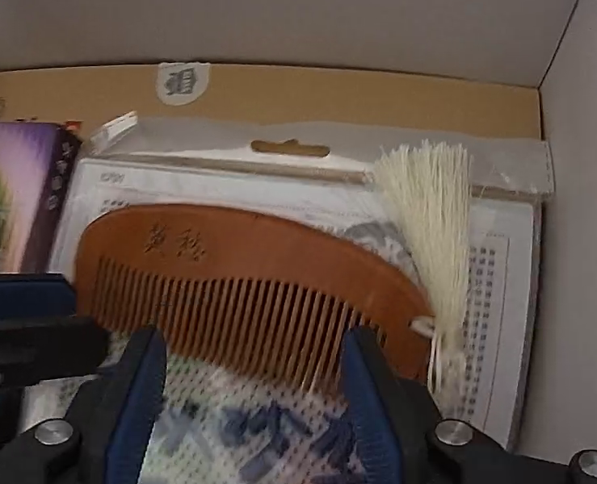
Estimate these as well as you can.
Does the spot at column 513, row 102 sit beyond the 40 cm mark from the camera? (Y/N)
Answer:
N
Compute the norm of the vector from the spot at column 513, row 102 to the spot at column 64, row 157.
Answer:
Approximately 17.7 cm
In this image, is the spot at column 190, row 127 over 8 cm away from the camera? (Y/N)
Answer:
Y
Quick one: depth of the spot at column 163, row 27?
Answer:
Approximately 17.3 cm
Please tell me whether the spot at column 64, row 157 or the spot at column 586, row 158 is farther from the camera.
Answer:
The spot at column 64, row 157
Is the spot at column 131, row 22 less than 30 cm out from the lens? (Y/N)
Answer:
Y
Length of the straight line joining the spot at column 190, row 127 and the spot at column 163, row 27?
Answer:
Approximately 4.1 cm
